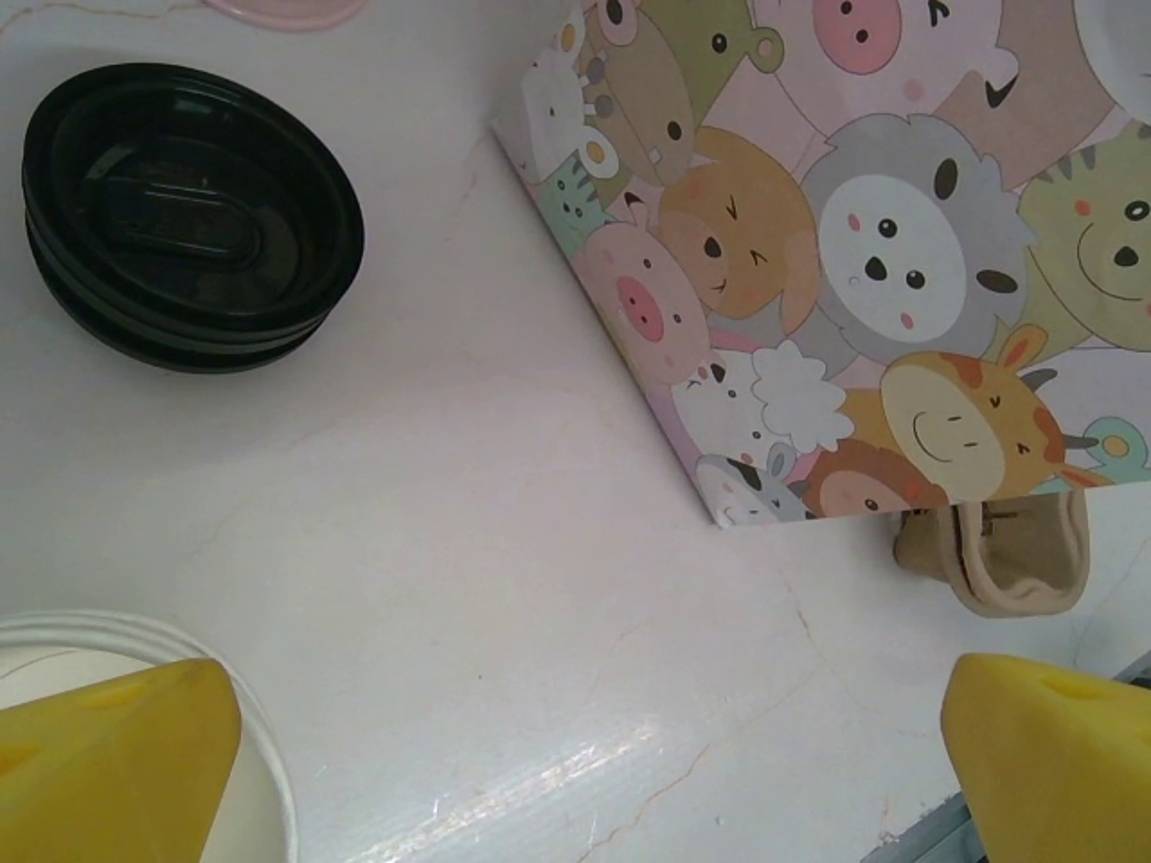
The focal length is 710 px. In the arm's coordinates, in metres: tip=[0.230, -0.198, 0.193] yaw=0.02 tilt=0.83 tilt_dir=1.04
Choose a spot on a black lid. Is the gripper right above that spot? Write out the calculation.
Black lid: pixel (198, 223)
Spot straight below the gripper: (335, 634)
Gap right in the picture ≈ -0.057 m
Gap up in the picture ≈ 0.125 m
Picture right, in the arm's axes = (cos(yaw), sin(yaw)) = (cos(0.02), sin(0.02)) = (1.000, 0.020)
Picture up, in the arm's axes = (-sin(yaw), cos(yaw)) = (-0.020, 1.000)
Move = gap right * picture right + gap up * picture up = -0.057 * (1.000, 0.020) + 0.125 * (-0.020, 1.000) = (-0.060, 0.124) m
Target = tip + move = (0.230, -0.198) + (-0.060, 0.124) = (0.170, -0.074) m
Length of the move = sqrt((-0.060)^2 + 0.124^2) = 0.138 m
Lined up (within 0.02 m)? 0.138 >= 0.02, so no
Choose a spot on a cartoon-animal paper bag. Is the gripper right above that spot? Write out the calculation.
Cartoon-animal paper bag: pixel (849, 225)
Spot straight below the gripper: (335, 634)
Gap right in the picture ≈ 0.103 m
Gap up in the picture ≈ 0.112 m
Picture right, in the arm's axes = (cos(yaw), sin(yaw)) = (cos(0.02), sin(0.02)) = (1.000, 0.020)
Picture up, in the arm's axes = (-sin(yaw), cos(yaw)) = (-0.020, 1.000)
Move = gap right * picture right + gap up * picture up = 0.103 * (1.000, 0.020) + 0.112 * (-0.020, 1.000) = (0.101, 0.114) m
Target = tip + move = (0.230, -0.198) + (0.101, 0.114) = (0.331, -0.084) m
Length of the move = sqrt(0.101^2 + 0.114^2) = 0.152 m
Lined up (within 0.02 m)? 0.152 >= 0.02, so no
